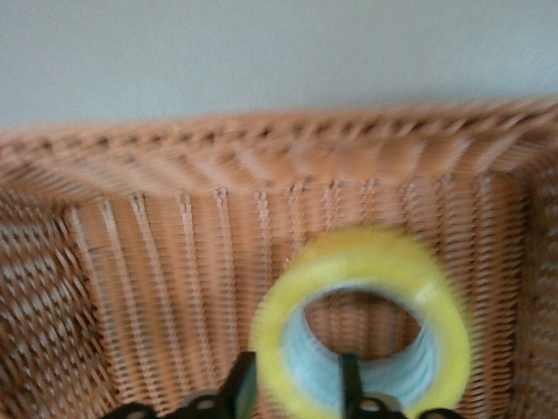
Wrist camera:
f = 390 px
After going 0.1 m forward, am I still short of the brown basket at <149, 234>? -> No
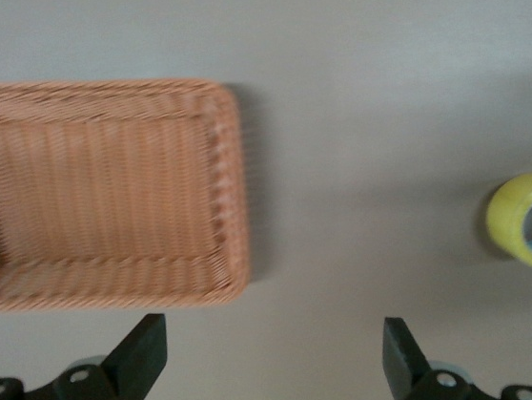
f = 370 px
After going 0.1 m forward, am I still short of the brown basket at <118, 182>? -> Yes
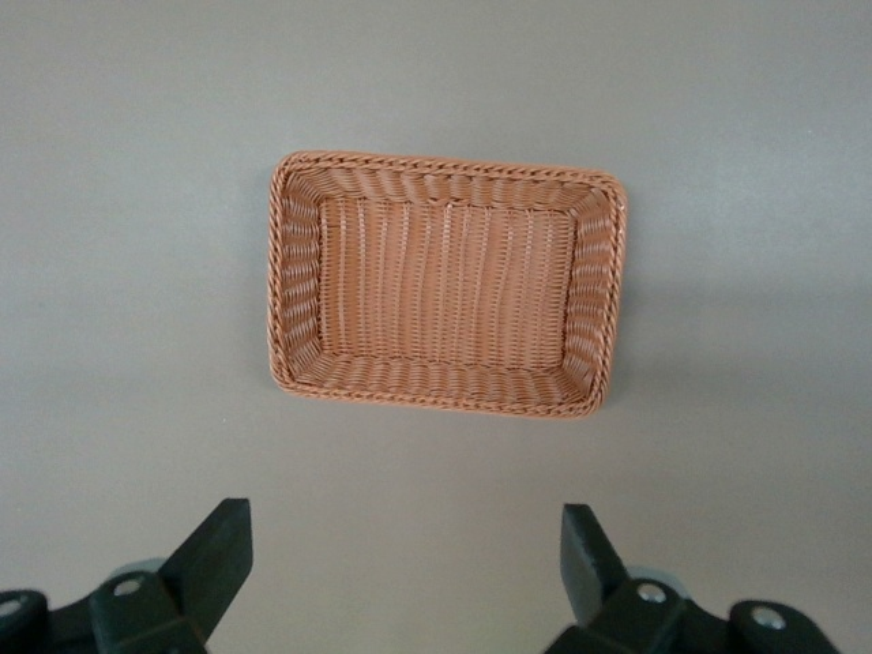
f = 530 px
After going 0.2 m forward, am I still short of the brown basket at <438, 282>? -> Yes
